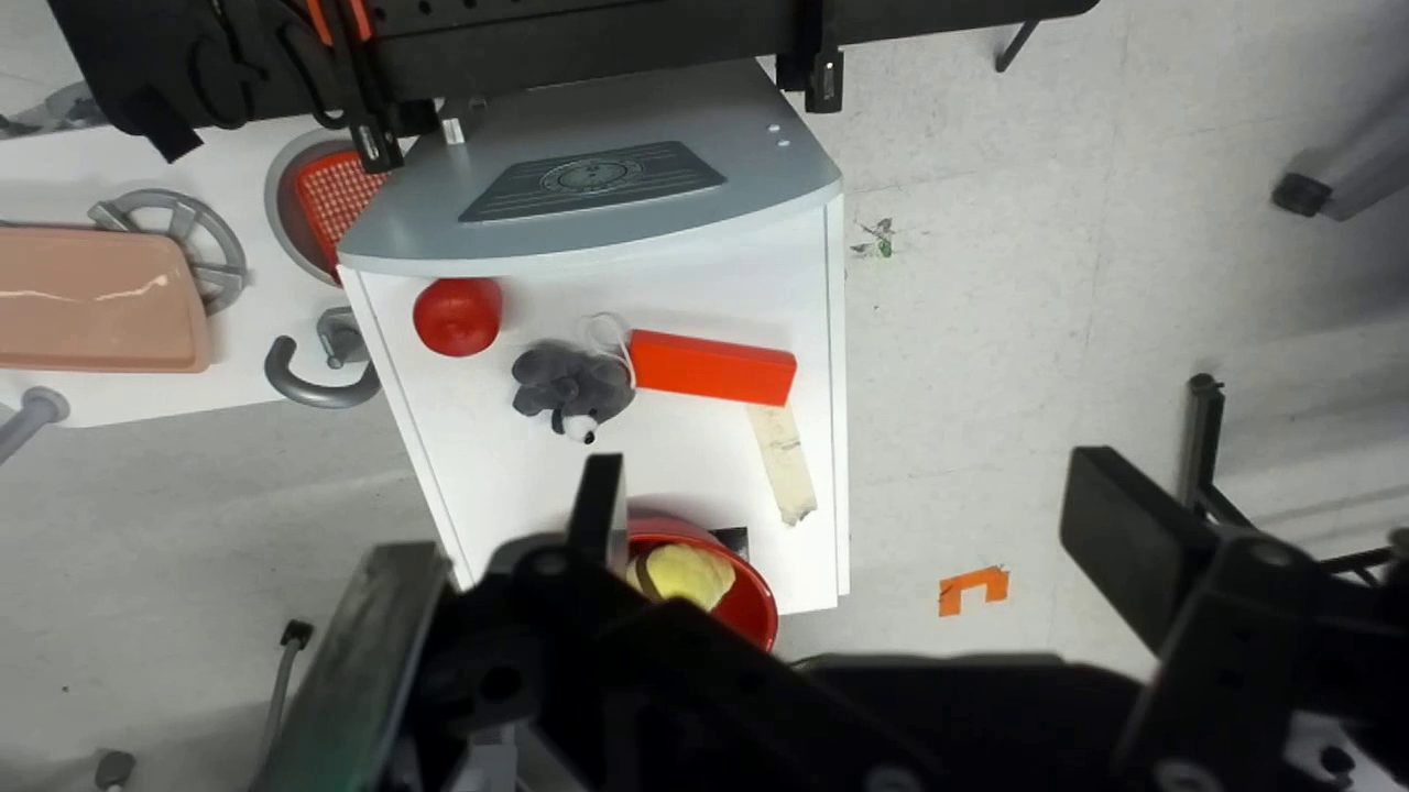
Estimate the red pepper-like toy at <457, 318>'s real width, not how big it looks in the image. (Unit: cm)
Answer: Approximately 4.0cm
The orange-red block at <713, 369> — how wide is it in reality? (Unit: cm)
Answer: Approximately 3.1cm
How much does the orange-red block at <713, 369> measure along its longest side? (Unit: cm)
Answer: Approximately 8.8cm
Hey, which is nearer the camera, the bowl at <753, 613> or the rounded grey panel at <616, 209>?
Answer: The rounded grey panel
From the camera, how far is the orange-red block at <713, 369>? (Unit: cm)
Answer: Approximately 43.3cm
